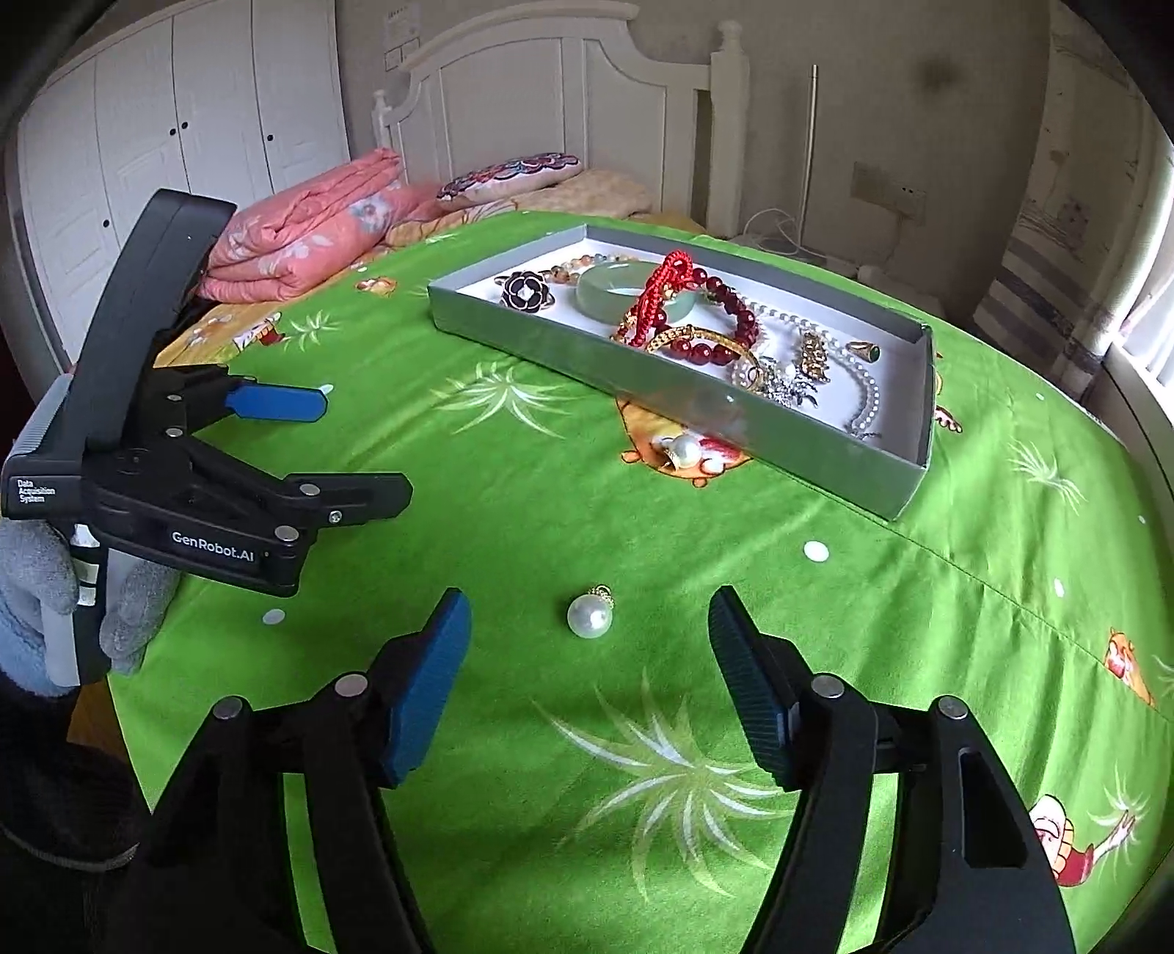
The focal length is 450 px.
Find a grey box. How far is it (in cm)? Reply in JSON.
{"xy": [661, 382], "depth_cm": 19.4}
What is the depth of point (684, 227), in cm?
92.5
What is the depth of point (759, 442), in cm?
18.1
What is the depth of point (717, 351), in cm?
23.1
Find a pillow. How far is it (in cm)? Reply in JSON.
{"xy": [514, 177], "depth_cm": 84.8}
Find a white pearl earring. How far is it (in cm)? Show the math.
Pixel: (591, 618)
Edges: (567, 626), (614, 603)
Size in pixels = sqrt((614 - 567)**2 + (626 - 603)**2) = 52 px
True size ~ 1.6 cm
Distance = focal length * true size / size in pixels = 450 * 1.6 / 52 = 13.8 cm
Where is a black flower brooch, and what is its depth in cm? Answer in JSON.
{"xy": [525, 290], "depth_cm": 26.6}
